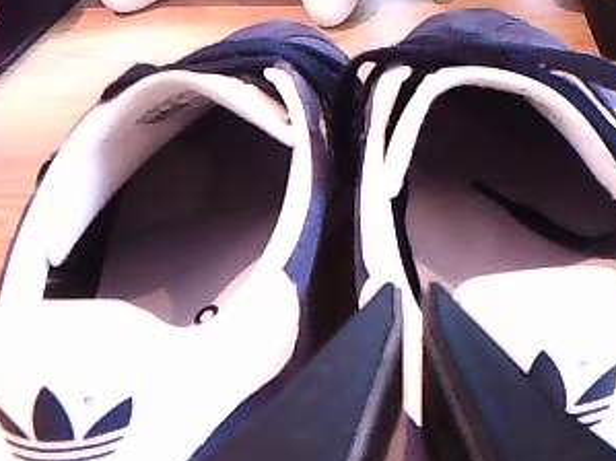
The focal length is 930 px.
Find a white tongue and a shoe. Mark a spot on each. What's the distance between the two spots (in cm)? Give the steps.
White tongue: at (563, 118), depth: about 24.6 cm
Shoe: at (87, 377), depth: about 17.5 cm
Offset in the image plane: about 11.2 cm
Depth offset = 24.6 - 17.5 = 7.1 cm
Total distance = sqrt(offset in the image plane^2 + depth offset^2) = sqrt(11.2^2 + 7.1^2) = 13.3 cm
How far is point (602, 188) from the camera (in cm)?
25.1
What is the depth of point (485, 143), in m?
0.345
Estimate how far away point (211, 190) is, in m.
0.335
